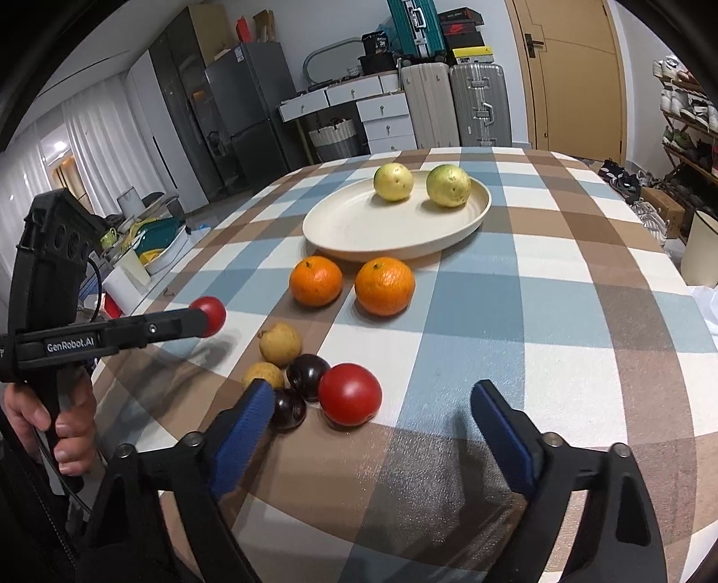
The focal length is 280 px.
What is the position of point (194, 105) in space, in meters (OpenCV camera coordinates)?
(-1.825, -2.102, 1.768)

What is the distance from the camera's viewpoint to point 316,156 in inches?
82.07

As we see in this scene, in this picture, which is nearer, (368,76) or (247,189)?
(368,76)

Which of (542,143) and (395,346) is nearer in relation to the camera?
(395,346)

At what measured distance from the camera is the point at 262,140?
1.885m

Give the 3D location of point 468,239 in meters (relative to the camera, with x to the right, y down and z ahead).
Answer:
(0.086, -0.064, 0.233)

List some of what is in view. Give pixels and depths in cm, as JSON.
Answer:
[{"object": "cream round plate", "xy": [359, 229], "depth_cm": 28.6}]

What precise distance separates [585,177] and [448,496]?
18.63 inches

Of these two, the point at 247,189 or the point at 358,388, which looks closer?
the point at 358,388

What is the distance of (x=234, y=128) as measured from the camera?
6.015 feet

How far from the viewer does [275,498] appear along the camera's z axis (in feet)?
0.367

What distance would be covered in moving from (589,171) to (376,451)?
20.78 inches

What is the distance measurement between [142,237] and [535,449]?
1.052 metres

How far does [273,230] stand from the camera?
36.2 cm

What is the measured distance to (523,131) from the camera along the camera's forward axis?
5.903ft

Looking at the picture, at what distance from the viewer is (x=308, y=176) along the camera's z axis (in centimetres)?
54.7

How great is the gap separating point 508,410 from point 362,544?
3.39 inches

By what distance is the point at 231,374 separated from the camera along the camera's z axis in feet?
0.606
